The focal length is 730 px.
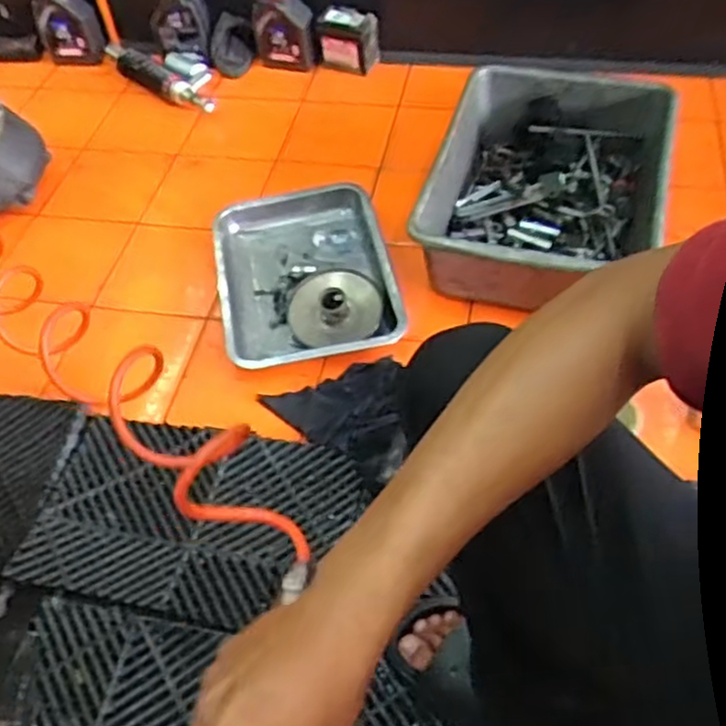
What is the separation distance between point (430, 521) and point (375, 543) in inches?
1.26

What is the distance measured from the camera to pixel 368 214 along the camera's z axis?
1.240 metres

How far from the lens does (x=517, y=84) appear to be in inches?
50.20

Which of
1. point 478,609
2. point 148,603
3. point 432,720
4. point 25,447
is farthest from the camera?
point 25,447

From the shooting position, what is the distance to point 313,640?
1.240ft

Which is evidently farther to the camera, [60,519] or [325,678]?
[60,519]

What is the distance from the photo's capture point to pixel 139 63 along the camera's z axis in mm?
1590

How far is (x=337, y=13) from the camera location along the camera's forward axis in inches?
58.77

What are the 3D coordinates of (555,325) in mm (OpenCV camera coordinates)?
(113, -22, 429)

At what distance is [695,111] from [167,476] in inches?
45.86

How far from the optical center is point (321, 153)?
4.573ft

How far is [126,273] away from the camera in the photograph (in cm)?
122.9

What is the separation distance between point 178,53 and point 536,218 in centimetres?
88.1

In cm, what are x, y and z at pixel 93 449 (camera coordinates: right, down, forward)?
(-36.7, 11.8, 99.3)

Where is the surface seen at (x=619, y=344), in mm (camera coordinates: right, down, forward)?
(144, -11, 410)

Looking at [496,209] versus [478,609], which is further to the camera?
[496,209]

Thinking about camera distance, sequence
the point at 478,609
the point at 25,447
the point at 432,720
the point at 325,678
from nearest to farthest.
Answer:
the point at 325,678, the point at 478,609, the point at 432,720, the point at 25,447

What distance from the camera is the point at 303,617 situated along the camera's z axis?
0.389m

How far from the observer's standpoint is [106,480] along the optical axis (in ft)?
3.182

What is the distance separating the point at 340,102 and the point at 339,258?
465 mm

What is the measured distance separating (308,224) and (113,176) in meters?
0.437

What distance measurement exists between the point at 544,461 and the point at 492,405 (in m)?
0.045

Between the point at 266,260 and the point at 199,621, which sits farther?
the point at 266,260
